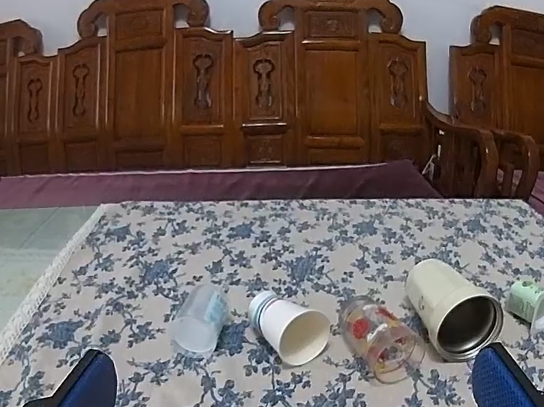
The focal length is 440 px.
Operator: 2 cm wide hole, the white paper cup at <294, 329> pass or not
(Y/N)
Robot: N.
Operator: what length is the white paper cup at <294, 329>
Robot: Roughly 9.7 cm.
